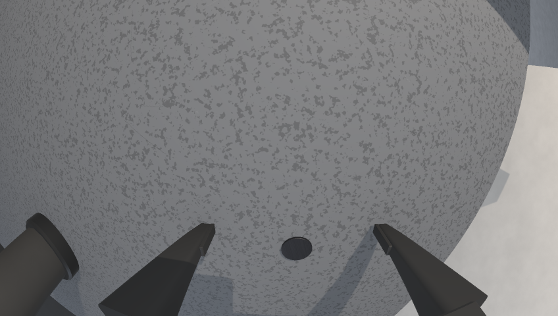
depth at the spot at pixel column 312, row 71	9.9 centimeters
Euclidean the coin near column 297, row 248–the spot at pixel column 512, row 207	52.7 centimeters
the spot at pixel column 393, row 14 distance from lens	8.7 centimeters
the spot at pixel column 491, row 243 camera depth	29.8 centimeters
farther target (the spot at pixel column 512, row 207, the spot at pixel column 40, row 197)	the spot at pixel column 512, row 207
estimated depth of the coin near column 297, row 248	13.2 centimeters
